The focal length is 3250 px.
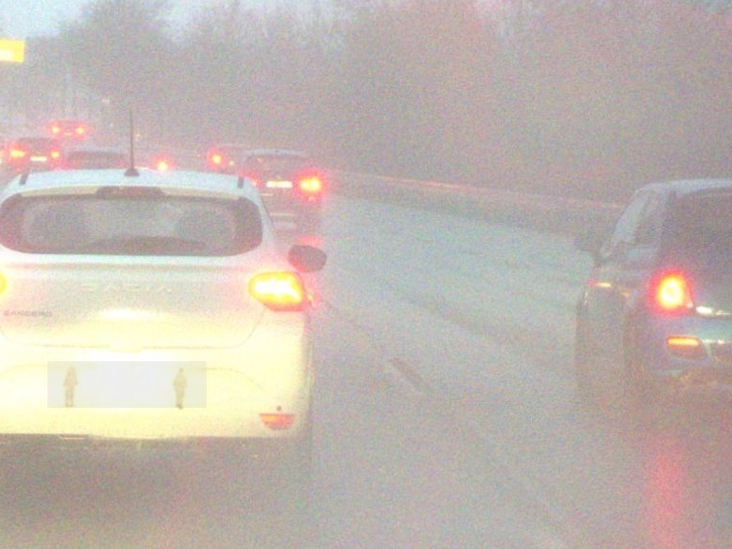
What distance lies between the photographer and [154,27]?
13.6 meters

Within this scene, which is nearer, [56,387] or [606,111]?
[56,387]

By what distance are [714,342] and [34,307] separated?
6559mm

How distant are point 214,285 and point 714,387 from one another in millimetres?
6157

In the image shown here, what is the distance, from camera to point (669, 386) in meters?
19.2

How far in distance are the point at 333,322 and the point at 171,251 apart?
75 centimetres

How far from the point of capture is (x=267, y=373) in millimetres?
13687

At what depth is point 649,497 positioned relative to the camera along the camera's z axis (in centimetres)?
1922

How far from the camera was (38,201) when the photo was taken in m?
13.8

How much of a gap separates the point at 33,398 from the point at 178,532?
83cm

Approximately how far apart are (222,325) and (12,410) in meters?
0.95

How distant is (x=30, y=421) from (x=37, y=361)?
0.83ft

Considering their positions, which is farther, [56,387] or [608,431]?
[608,431]

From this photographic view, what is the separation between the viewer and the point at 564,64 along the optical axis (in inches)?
751

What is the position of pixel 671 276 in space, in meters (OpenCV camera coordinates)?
(1.81, 0.01, 19.29)

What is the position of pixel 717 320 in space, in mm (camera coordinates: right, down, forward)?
(2076, 267, 19253)

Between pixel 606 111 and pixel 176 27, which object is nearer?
pixel 176 27

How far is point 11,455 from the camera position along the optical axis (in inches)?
537

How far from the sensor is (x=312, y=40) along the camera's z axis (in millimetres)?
13675

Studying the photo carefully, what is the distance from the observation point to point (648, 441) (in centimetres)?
1924

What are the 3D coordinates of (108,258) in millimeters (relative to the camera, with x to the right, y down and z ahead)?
(-1081, -68, 13623)
